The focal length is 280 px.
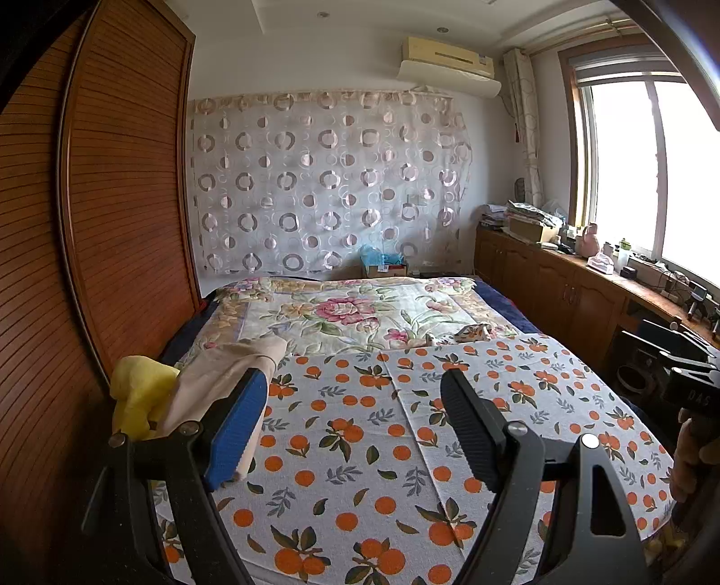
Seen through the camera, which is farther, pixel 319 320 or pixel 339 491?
pixel 319 320

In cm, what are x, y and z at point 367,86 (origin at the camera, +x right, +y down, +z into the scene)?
(11.2, -155.9, 156.1)

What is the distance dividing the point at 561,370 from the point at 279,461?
1.447 feet

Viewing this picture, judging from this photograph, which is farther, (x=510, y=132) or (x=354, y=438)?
(x=510, y=132)

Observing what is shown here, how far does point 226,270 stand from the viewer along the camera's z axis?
1986mm

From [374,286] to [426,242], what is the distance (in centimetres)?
92.4

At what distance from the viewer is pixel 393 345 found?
90.0 centimetres

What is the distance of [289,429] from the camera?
0.947 feet

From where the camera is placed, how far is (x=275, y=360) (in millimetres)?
385

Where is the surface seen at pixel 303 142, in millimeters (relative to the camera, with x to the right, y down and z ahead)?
(-342, -1114, 1694)

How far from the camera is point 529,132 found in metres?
1.516

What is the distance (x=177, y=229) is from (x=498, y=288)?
205.7 cm

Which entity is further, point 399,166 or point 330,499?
point 399,166

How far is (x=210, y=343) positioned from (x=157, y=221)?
1.599 feet

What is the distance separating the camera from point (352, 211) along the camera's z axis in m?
1.954

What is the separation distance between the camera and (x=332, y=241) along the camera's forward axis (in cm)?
202.0

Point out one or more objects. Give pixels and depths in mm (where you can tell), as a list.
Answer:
- folded beige garment (225, 374): 336 mm
- tall wooden wardrobe (113, 203)
- crumpled yellow garment (140, 392): 355 mm
- floral blanket (342, 315): 1105 mm
- orange-print cloth (360, 450): 265 mm

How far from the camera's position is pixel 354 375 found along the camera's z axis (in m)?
0.385
